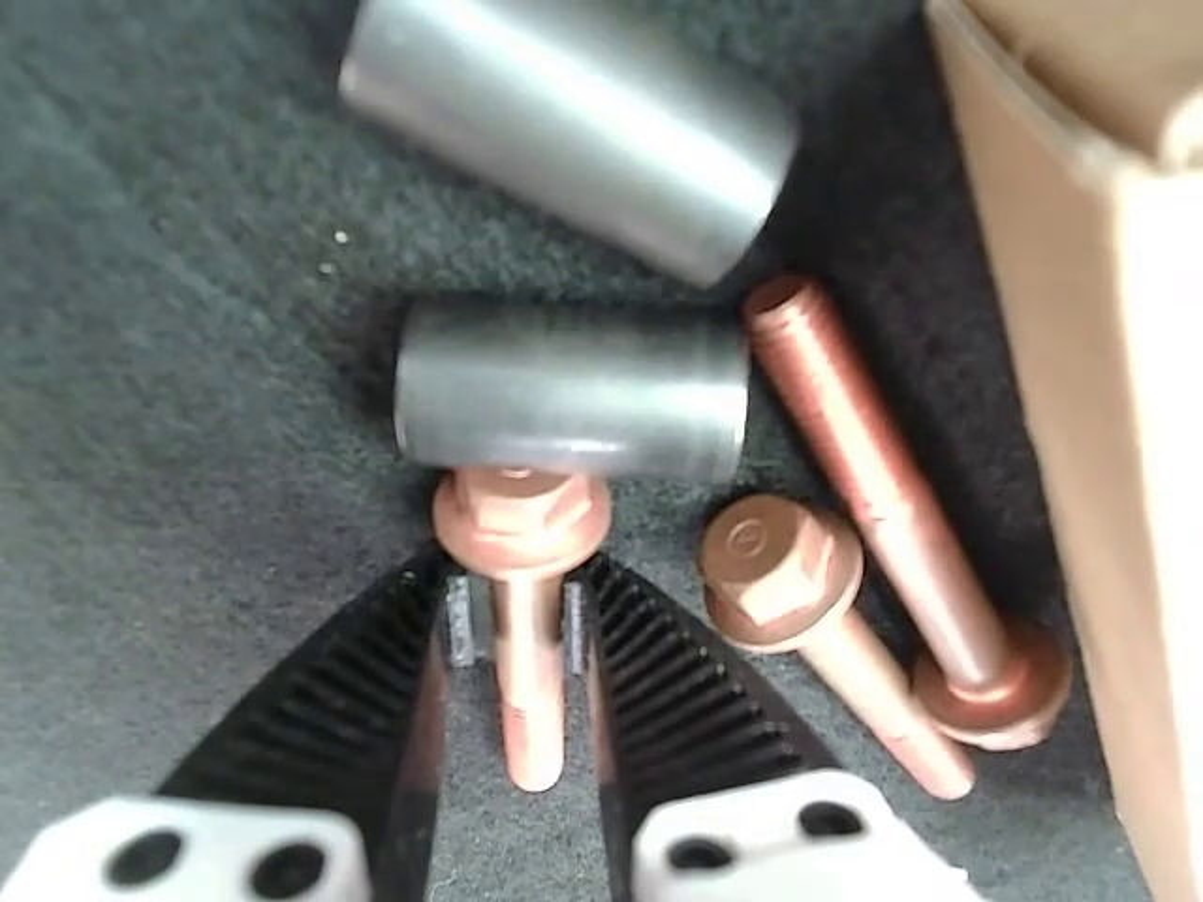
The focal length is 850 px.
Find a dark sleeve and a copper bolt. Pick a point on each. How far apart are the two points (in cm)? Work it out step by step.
Dark sleeve: pixel (574, 397), depth ≈ 9.4 cm
Copper bolt: pixel (529, 694), depth ≈ 12.8 cm
Offset in the image plane ≈ 4.4 cm
Depth offset = 12.8 − 9.4 = 3.4 cm
Straight-line distance = √(offset in the image plane² + depth offset²) = √(4.4² + 3.4²) = 5.6 cm
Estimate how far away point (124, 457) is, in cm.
11.4
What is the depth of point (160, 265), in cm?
9.8
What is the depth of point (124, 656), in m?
0.137
